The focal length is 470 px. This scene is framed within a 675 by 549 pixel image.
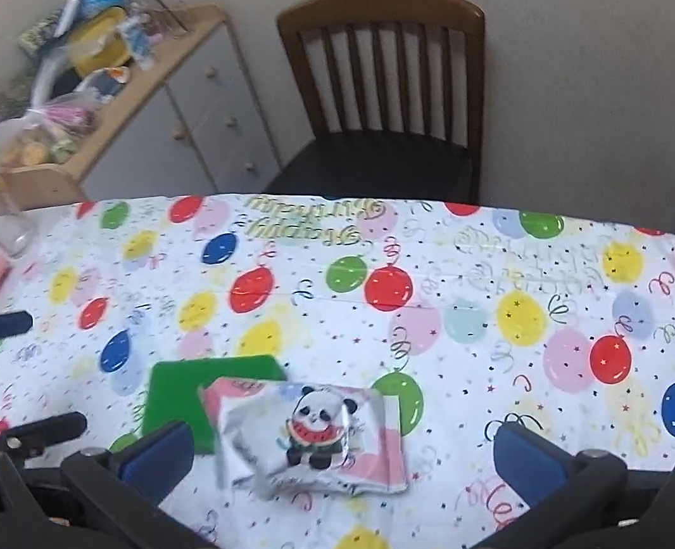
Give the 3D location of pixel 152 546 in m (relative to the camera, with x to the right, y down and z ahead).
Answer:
(-0.027, 0.038, 0.056)

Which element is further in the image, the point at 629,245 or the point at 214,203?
the point at 214,203

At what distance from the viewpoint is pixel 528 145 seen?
1.075m

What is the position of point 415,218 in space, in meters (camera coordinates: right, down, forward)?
(0.073, -0.054, 0.444)

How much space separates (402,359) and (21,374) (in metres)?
0.410

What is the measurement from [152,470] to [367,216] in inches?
14.97

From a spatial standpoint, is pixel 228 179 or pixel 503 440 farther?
pixel 228 179

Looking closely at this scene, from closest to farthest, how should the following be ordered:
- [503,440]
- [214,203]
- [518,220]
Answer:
[503,440]
[518,220]
[214,203]

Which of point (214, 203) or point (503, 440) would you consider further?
point (214, 203)

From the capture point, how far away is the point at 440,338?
35.9cm

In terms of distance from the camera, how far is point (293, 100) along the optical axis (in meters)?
1.137

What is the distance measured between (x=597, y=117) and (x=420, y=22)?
1.565 feet

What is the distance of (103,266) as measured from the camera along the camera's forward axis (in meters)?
0.502

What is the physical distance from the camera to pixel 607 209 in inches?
45.27

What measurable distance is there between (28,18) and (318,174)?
30.68 inches

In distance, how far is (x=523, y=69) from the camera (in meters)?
0.926

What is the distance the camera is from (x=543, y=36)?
0.849m

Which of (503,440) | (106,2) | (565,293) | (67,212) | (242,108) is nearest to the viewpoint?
(503,440)

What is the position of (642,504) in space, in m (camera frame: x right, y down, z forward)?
(0.061, 0.045, 0.071)

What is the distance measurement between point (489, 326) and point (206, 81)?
82.8 centimetres

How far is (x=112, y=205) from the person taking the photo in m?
0.576

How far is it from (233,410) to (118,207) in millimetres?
410

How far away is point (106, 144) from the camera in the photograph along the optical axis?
666 millimetres
